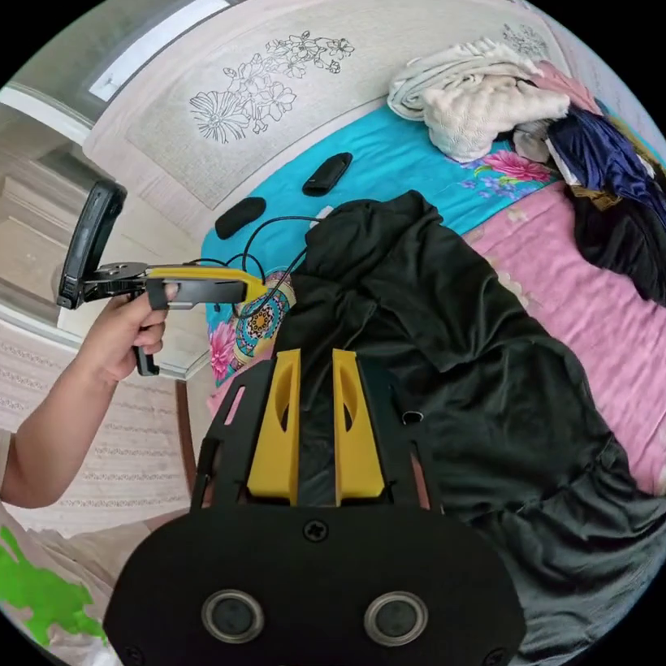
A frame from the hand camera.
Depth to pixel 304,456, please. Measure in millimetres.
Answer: 255
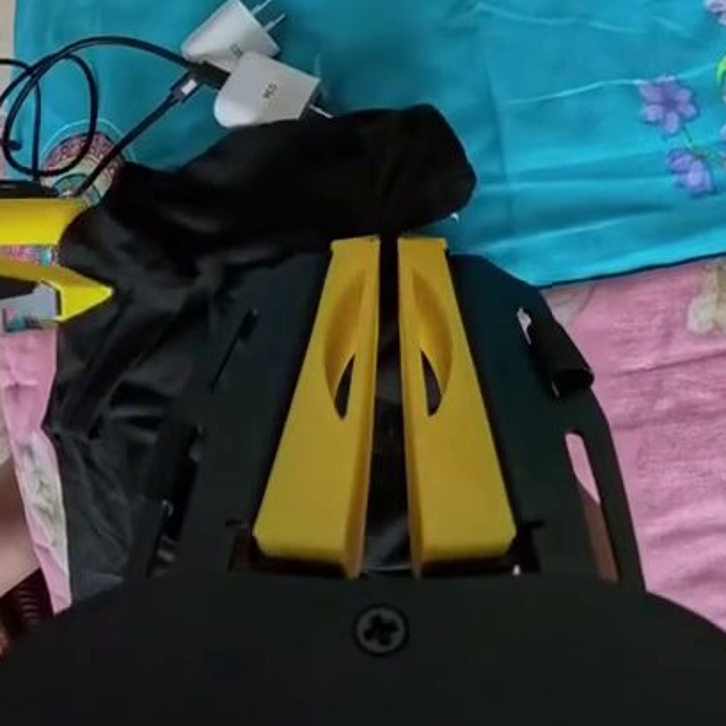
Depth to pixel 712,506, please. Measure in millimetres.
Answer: 209
